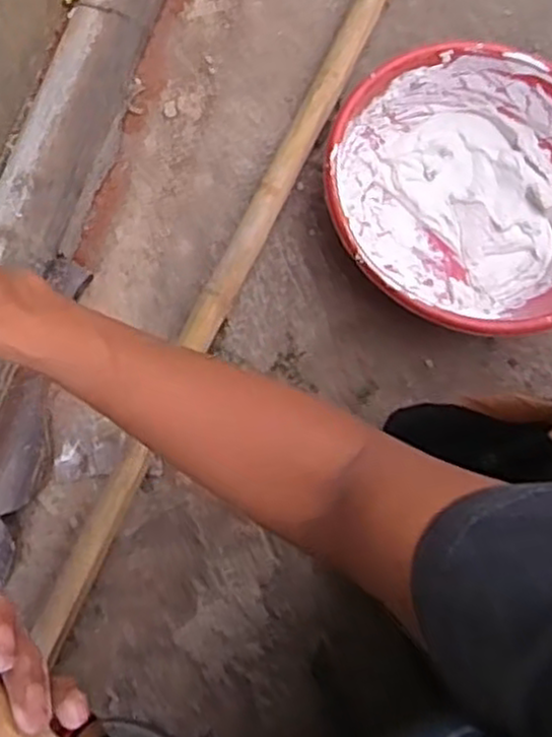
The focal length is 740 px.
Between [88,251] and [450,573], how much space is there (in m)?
0.480

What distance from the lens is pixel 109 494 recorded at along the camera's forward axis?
64.0 cm

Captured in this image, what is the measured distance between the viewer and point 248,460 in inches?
15.23

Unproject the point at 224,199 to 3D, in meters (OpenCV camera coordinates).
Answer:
(-0.050, -0.168, 0.710)

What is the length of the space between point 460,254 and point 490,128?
0.126 meters

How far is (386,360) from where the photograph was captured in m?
0.734

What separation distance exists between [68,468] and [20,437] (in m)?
0.055

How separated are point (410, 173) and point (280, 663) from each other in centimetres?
45.2

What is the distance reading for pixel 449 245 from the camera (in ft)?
2.404

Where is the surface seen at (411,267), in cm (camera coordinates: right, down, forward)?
(12.6, -10.2, 72.6)

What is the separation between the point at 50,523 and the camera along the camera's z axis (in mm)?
681

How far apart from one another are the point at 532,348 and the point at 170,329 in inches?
13.34

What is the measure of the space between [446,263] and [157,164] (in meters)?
0.294

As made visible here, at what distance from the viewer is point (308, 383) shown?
0.721 metres

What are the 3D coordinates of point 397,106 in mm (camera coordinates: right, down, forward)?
(118, -257, 706)

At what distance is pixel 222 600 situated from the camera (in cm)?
69.8

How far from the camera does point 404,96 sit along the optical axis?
2.289ft

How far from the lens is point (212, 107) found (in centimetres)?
71.8
